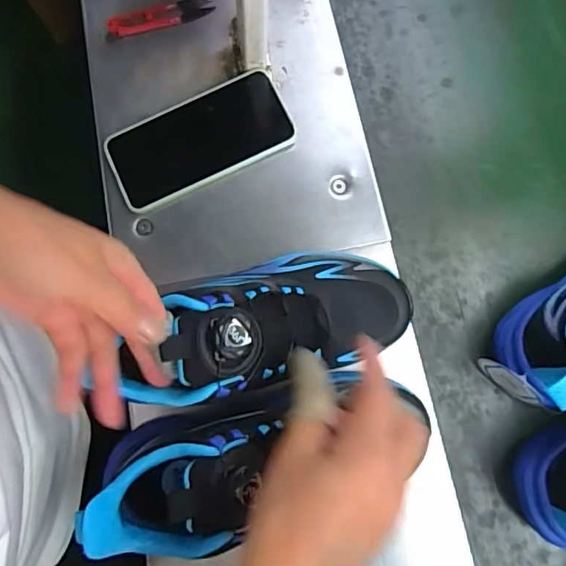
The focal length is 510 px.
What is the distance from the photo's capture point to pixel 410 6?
1.567 feet

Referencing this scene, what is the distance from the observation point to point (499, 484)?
456 mm

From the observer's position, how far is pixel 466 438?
456 millimetres

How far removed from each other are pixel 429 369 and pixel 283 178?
0.661ft

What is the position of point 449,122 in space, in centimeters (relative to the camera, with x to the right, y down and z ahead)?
(15.3, -15.3, 46.9)

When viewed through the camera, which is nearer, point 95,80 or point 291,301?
point 291,301

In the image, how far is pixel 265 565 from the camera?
255 millimetres

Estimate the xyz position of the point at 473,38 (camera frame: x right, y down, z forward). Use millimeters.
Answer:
(184, -239, 475)

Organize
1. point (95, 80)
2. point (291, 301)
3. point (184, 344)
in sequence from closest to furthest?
1. point (184, 344)
2. point (291, 301)
3. point (95, 80)

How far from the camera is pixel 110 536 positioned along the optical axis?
12.56 inches

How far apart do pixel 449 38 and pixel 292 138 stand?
19.6 cm

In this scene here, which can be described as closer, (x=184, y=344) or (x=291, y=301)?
(x=184, y=344)

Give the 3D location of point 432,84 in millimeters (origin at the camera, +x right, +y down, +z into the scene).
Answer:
(142, -193, 475)

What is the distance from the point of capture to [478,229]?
18.47 inches

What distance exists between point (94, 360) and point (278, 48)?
1.051 ft

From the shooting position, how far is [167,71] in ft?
1.47

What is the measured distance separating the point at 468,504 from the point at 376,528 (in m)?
0.22

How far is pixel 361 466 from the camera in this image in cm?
27.1

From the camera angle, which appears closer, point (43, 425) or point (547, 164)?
point (43, 425)

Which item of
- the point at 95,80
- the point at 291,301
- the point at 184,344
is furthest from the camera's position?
the point at 95,80

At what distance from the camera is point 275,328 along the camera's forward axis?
1.158ft

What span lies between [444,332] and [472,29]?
0.29 metres

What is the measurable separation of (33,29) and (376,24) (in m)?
1.04
